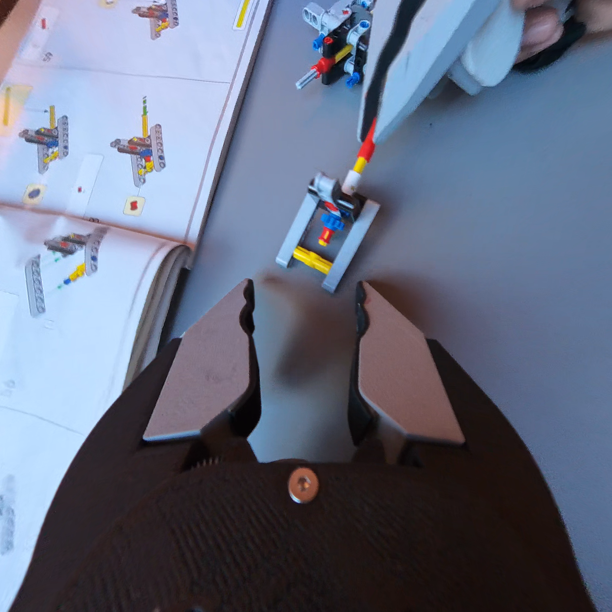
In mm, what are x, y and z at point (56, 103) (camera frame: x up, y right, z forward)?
(153, -189, 194)

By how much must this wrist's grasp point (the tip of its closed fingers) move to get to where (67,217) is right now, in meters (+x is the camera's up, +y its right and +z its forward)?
(0.041, -0.151, 0.011)

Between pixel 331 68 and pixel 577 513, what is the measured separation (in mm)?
290

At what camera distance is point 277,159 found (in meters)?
0.177

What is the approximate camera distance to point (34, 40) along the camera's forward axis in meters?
0.209

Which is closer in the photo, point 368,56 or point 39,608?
point 39,608

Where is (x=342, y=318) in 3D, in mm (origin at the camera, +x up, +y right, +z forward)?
(-7, 21, 152)

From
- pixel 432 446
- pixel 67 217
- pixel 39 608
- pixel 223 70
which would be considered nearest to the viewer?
pixel 39 608

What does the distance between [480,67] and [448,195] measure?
0.060 meters

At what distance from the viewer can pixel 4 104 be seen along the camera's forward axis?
0.647ft

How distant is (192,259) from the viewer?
0.540 feet

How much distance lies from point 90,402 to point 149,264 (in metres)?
0.079

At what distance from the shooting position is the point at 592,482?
126 millimetres

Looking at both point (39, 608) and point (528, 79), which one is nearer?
point (39, 608)

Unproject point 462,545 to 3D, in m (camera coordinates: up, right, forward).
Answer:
(-0.040, 0.026, 0.043)

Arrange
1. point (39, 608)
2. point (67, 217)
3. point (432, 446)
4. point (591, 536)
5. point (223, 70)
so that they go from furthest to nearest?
point (223, 70) > point (67, 217) > point (591, 536) > point (432, 446) > point (39, 608)

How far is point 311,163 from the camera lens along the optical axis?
0.174 metres

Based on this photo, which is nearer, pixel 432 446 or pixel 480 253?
pixel 432 446

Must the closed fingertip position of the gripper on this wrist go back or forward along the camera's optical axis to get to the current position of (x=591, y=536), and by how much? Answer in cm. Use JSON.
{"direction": "back", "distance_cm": 3.1}

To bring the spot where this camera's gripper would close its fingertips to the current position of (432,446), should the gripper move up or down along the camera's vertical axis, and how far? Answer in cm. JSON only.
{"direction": "down", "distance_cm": 4.8}

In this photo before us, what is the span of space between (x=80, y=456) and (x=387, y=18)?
202 millimetres

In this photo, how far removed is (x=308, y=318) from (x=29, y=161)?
0.232m

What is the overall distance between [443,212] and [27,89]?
1.061ft

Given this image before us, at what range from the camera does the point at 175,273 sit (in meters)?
0.152

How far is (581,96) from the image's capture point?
0.550 feet

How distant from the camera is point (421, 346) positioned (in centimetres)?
8.8

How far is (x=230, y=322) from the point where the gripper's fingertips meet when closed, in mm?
65
